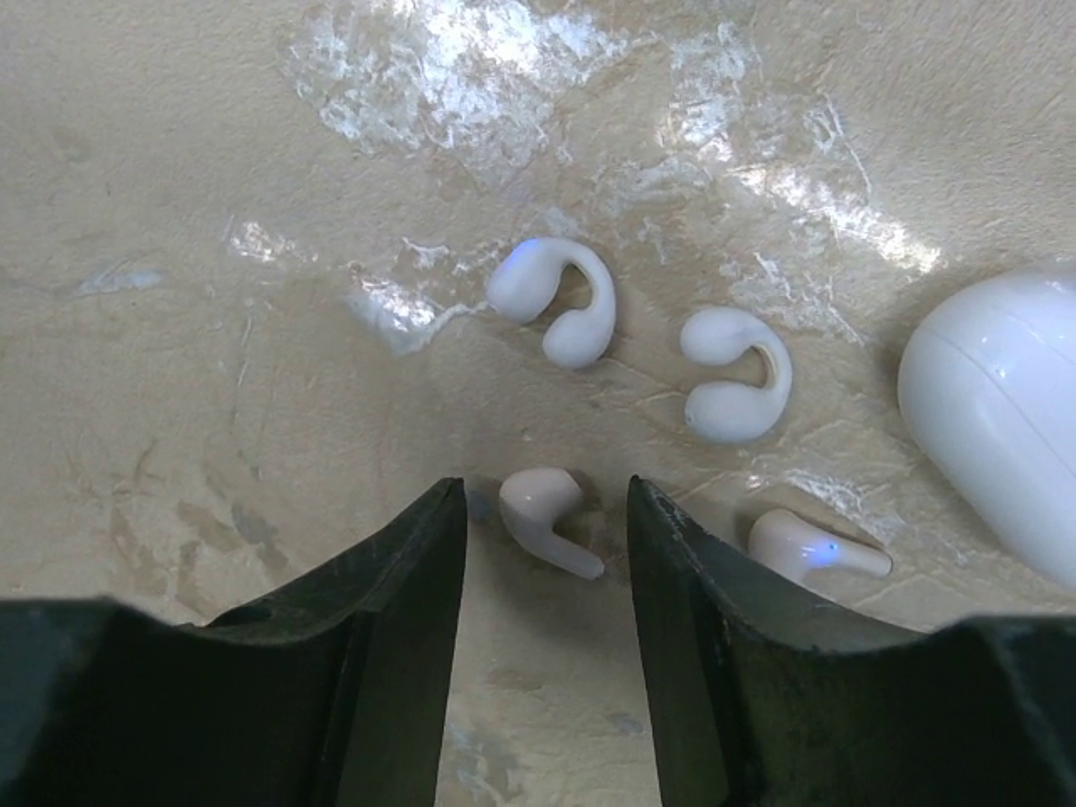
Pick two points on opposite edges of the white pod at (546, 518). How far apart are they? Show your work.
Real span ≈ 2.4 cm
Edges: (532, 469), (560, 568)
Span in the image = √((560 − 532)² + (568 − 469)²) = 103 px
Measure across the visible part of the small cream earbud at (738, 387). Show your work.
Real span ≈ 2.6 cm
Edges: (734, 308), (741, 441)
Span in the image = √((741 − 734)² + (441 − 308)²) = 133 px
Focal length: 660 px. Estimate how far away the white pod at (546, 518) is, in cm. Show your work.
Distance = focal length × real span ÷ span in the image = 660 × 2.4 ÷ 103 = 15.4 cm
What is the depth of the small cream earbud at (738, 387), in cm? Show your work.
Distance = focal length × real span ÷ span in the image = 660 × 2.6 ÷ 133 = 12.9 cm
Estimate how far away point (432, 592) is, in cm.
10.6
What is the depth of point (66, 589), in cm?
18.5
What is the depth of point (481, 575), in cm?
16.4
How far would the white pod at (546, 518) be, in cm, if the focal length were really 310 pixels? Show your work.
Distance = focal length × real span ÷ span in the image = 310 × 2.4 ÷ 103 = 7.2 cm
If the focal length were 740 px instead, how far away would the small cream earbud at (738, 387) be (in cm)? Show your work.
Distance = focal length × real span ÷ span in the image = 740 × 2.6 ÷ 133 = 14.5 cm
